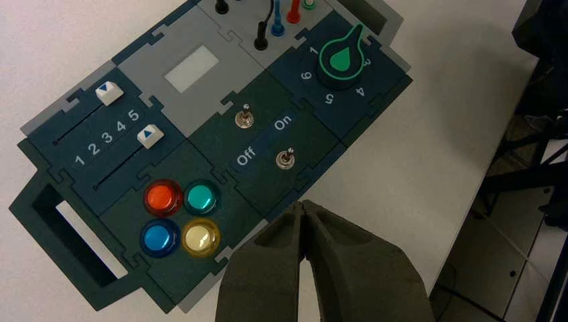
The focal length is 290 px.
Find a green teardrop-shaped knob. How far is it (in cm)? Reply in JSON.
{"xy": [341, 58], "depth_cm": 26.3}
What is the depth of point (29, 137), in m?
0.253
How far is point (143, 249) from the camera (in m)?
0.236
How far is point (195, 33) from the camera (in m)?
0.283
